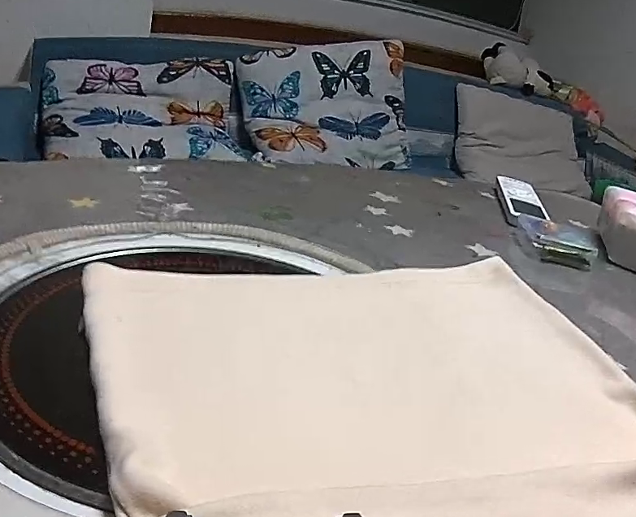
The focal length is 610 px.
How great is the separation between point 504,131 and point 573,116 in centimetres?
49.5

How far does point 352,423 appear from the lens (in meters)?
0.245

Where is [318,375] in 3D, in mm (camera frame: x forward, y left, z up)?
(275, 0, -54)

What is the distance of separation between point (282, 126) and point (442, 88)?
72.6cm

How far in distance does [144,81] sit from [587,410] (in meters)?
1.797

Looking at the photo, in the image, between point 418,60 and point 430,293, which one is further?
point 418,60

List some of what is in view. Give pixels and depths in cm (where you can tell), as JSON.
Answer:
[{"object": "round black inset", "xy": [18, 377], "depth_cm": 24.6}, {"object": "white remote", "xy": [523, 197], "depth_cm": 64.7}, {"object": "cream garment", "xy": [343, 393], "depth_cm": 26.5}, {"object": "small clear box", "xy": [560, 242]}]

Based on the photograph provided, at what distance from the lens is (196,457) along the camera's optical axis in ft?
0.685

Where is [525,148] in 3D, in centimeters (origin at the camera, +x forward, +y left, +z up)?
(233.1, -83.8, 47.0)

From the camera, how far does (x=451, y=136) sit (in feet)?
7.684

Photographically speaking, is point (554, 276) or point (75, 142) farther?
point (75, 142)

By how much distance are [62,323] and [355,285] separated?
0.575 ft

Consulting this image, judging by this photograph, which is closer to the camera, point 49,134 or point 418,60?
point 49,134

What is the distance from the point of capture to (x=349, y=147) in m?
2.056

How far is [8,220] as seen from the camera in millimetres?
402

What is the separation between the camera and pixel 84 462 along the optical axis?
0.206 metres

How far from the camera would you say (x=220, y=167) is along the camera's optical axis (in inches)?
23.14

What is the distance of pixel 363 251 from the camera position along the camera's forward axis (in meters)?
0.438
